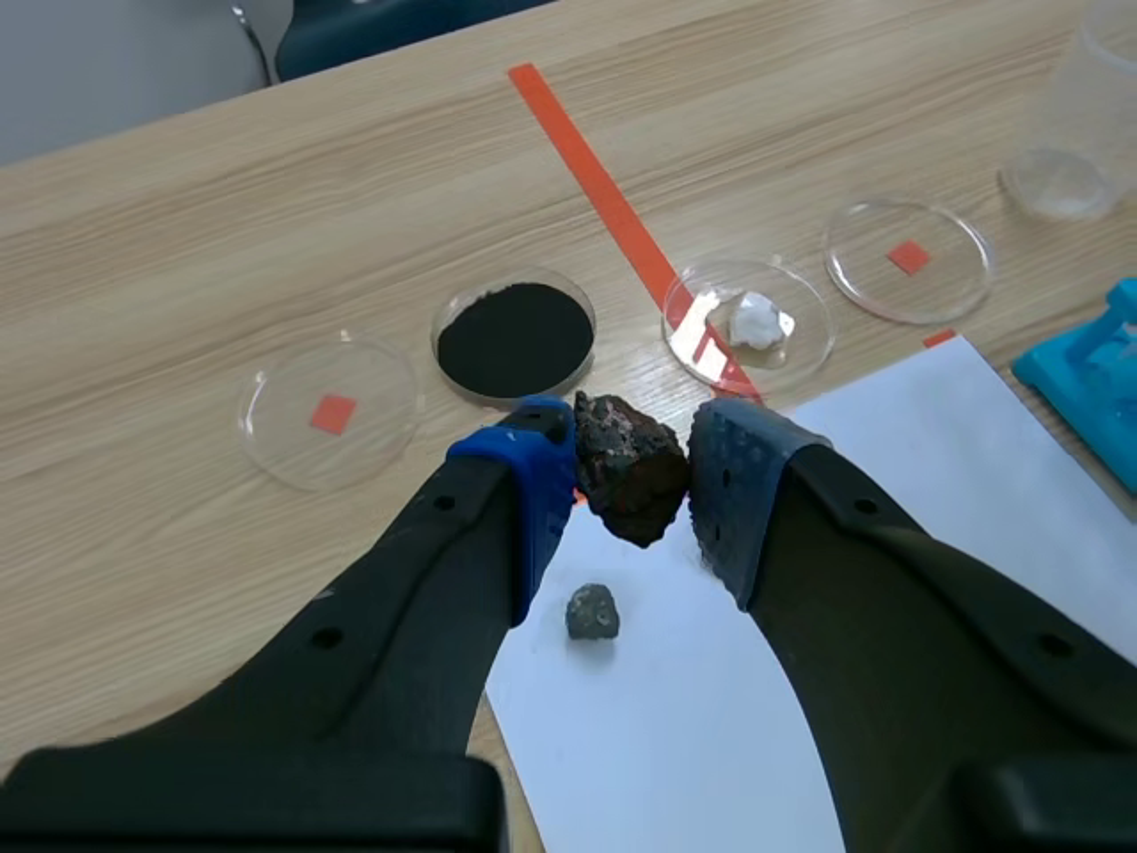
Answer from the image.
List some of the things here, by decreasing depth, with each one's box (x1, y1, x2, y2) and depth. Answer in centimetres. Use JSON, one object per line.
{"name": "orange tape strip", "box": [508, 64, 760, 402], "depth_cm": 43.3}
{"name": "clear petri dish", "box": [824, 197, 993, 325], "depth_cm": 39.6}
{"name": "clear petri dish", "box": [661, 258, 835, 395], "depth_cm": 38.5}
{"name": "clear plastic cup", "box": [1000, 0, 1137, 220], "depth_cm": 37.4}
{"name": "black powder", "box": [437, 283, 593, 398], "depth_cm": 37.4}
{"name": "clear petri dish", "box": [238, 331, 421, 490], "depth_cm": 36.0}
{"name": "blue plastic object", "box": [1013, 277, 1137, 492], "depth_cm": 33.0}
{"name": "small gray rock", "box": [565, 583, 620, 640], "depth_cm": 28.7}
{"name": "white paper sheet", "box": [487, 339, 1137, 853], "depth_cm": 28.0}
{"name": "blue plastic object", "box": [689, 398, 830, 610], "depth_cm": 12.7}
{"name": "blue plastic object", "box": [448, 396, 576, 626], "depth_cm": 12.5}

